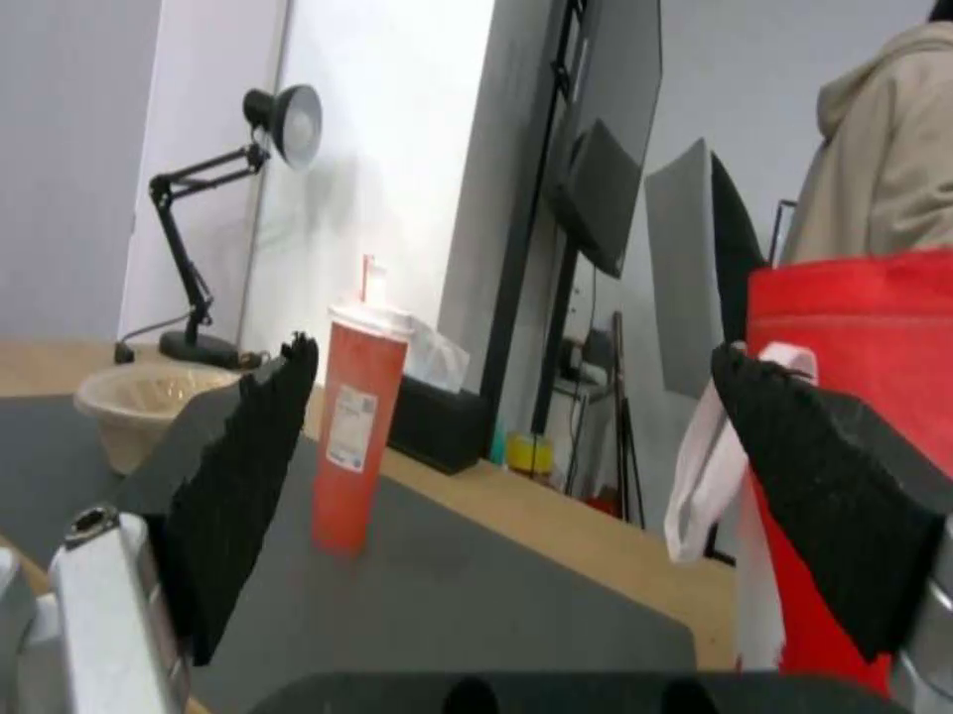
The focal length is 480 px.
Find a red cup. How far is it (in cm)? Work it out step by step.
Pixel: (368, 335)
Edges: (322, 425), (388, 432)
Apparent span = √((388 − 322)² + (432 − 425)²) = 66 px
True span ≈ 6.5 cm
Depth = focal length × true span / apparent span = 480 × 6.5 / 66 = 47.3 cm
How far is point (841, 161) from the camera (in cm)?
99.1
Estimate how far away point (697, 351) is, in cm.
178.2
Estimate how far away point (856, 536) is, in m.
0.08
